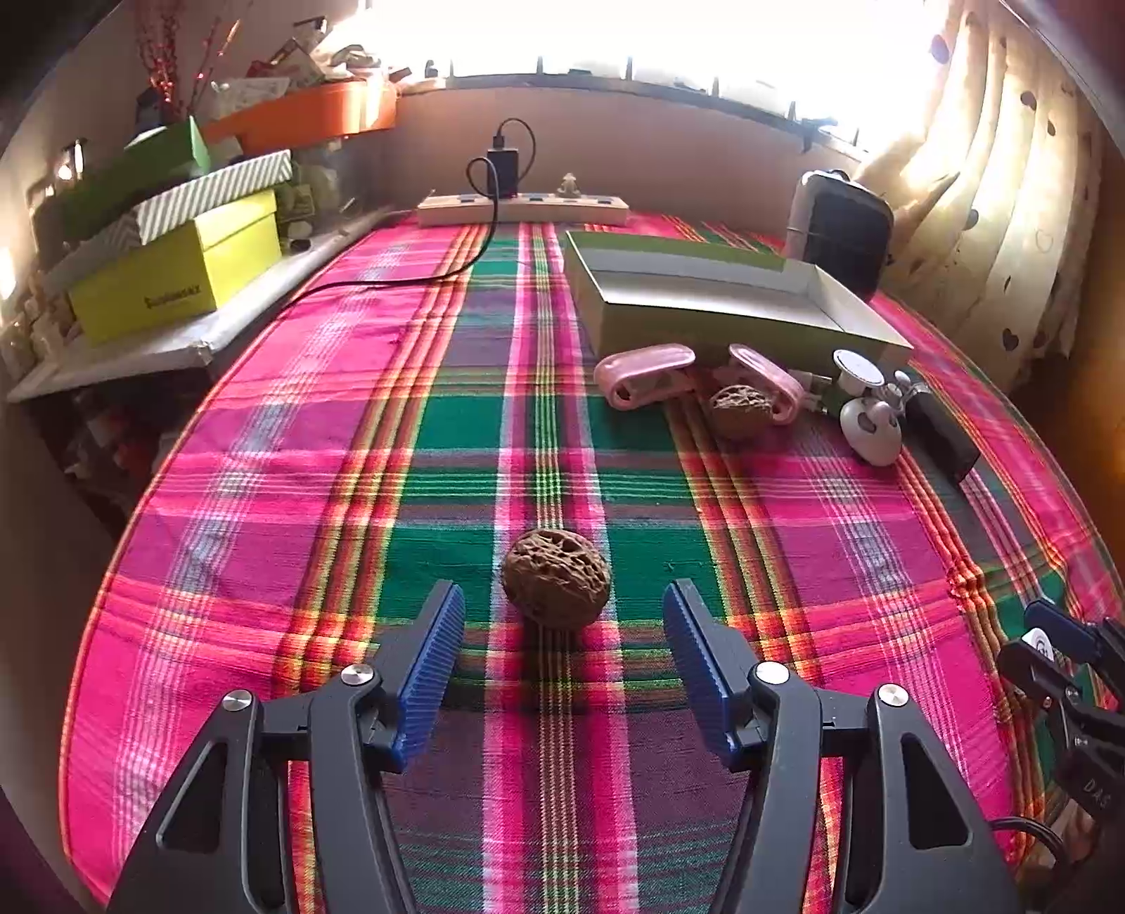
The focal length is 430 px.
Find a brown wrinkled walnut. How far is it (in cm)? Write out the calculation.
Position in the image: (556, 577)
Opposite edges: (509, 548), (603, 608)
Apparent size = √((603 − 509)² + (608 − 548)²) = 112 px
Real size ≈ 3.0 cm
Depth = focal length × real size / apparent size = 430 × 3.0 / 112 = 11.5 cm
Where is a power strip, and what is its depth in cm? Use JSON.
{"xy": [522, 208], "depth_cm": 43.3}
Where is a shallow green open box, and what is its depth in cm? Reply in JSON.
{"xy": [711, 296], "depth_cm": 30.3}
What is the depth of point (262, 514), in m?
0.143
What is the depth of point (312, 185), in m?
0.401
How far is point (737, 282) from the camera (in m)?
0.330
